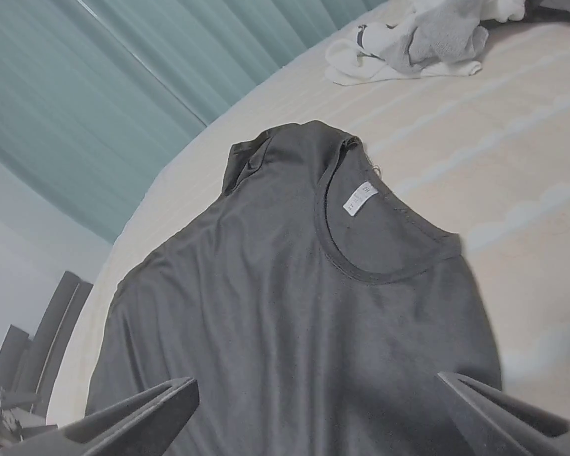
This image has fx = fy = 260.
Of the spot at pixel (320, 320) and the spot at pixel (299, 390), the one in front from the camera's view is the spot at pixel (299, 390).
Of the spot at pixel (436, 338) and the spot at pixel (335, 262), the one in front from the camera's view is the spot at pixel (436, 338).
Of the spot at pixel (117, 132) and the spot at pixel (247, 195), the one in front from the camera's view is the spot at pixel (247, 195).
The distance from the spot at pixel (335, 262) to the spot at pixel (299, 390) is ten centimetres.
